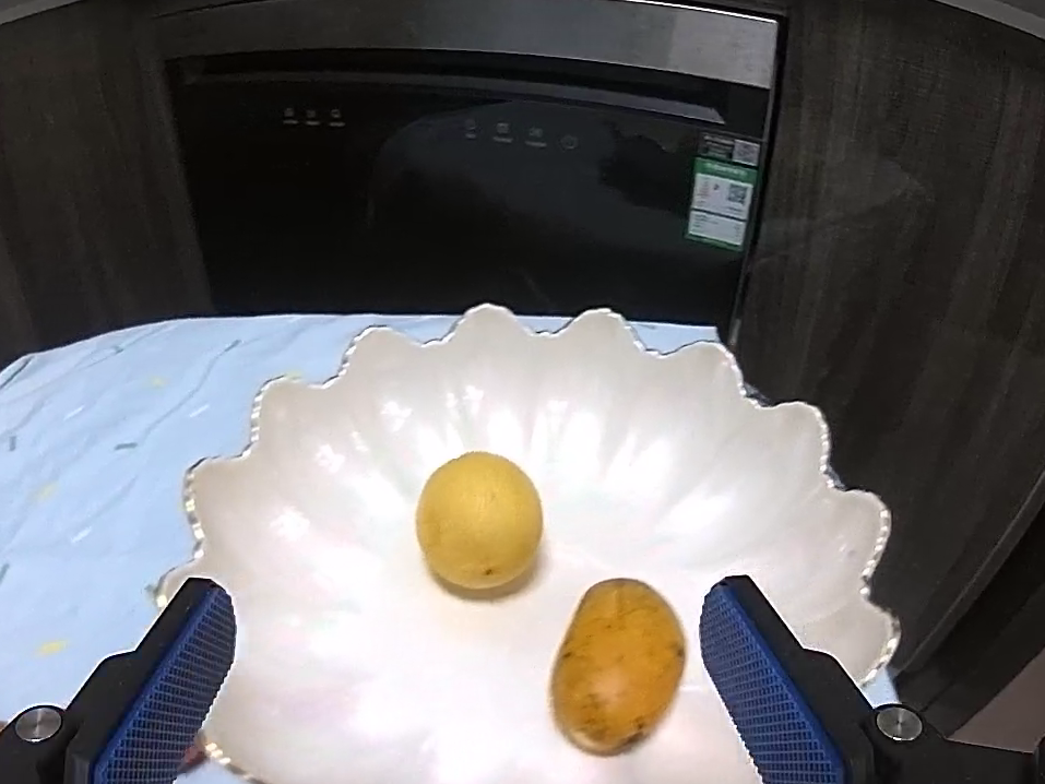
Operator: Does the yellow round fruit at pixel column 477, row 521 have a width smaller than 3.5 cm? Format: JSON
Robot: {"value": false}
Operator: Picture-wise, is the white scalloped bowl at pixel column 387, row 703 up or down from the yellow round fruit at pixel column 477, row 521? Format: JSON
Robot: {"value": "down"}
